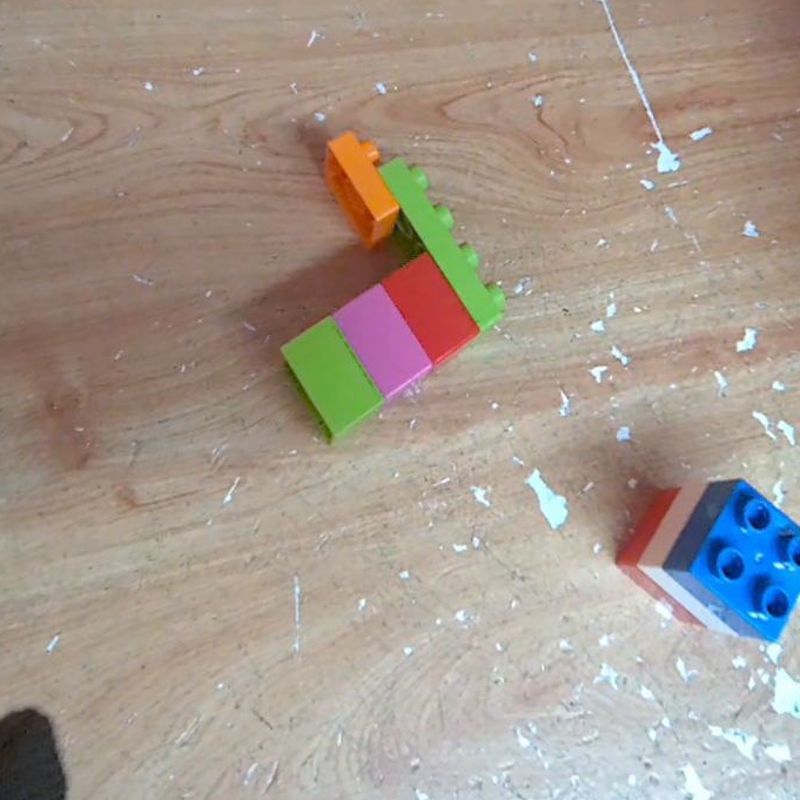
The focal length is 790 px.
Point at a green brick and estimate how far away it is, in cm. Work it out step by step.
Location: (330, 376)
Endpoints: (303, 333), (358, 422)
Apparent size = sqrt((358 - 303)**2 + (422 - 333)**2) = 105 px
Physical size ~ 3.2 cm
Distance from the camera = focal length * physical size / apparent size = 790 * 3.2 / 105 = 24.1 cm
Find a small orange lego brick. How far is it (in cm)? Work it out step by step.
Location: (354, 161)
Endpoints: (337, 136), (387, 236)
Apparent size = sqrt((387 - 337)**2 + (236 - 136)**2) = 112 px
Physical size ~ 3.6 cm
Distance from the camera = focal length * physical size / apparent size = 790 * 3.6 / 112 = 25.4 cm
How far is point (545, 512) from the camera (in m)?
0.282
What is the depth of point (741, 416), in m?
0.305
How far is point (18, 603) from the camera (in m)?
0.246
